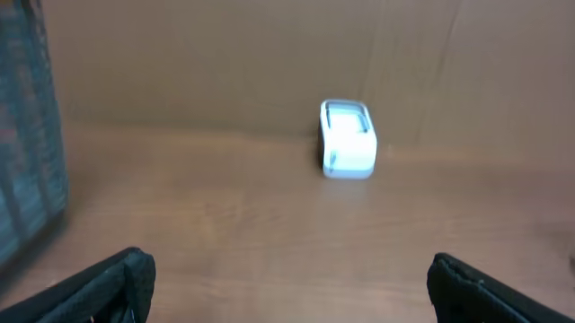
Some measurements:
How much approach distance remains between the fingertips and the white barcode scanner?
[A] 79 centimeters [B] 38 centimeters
[B]
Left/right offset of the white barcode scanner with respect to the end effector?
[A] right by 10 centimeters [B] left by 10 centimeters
[A]
